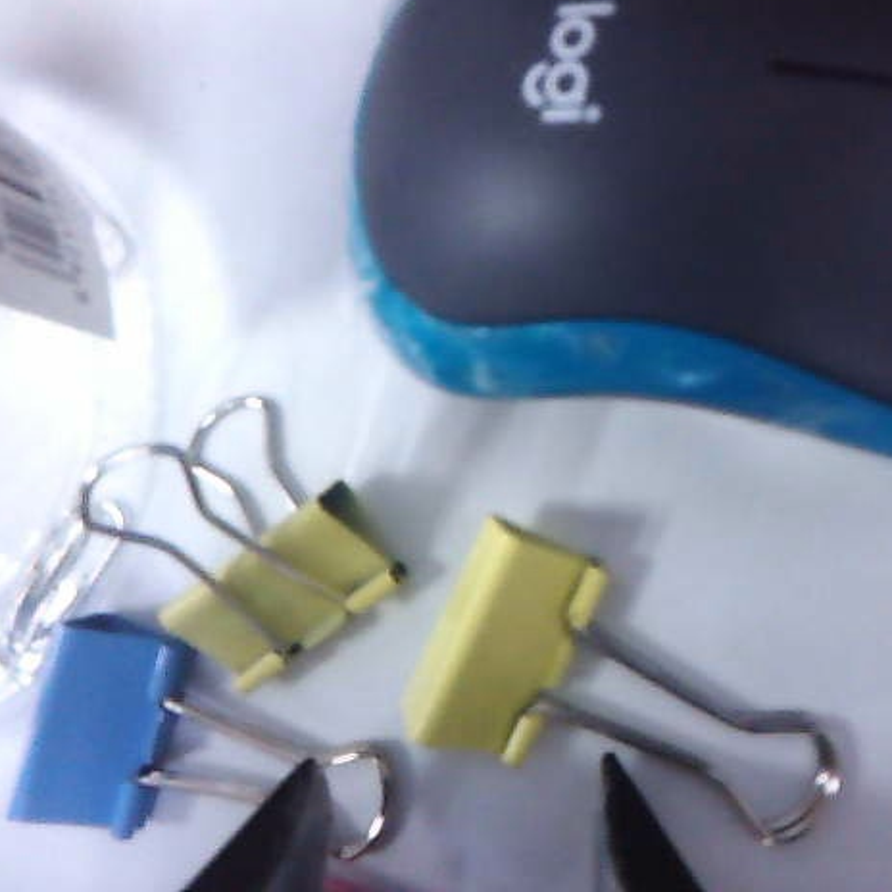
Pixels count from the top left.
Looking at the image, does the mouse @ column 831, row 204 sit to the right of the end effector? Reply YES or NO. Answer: YES
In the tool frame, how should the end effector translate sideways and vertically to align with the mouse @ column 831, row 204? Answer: You'd move 3.3 cm to the right and 5.9 cm up.
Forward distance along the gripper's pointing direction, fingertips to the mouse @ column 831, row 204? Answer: Around 1.2 cm to go.
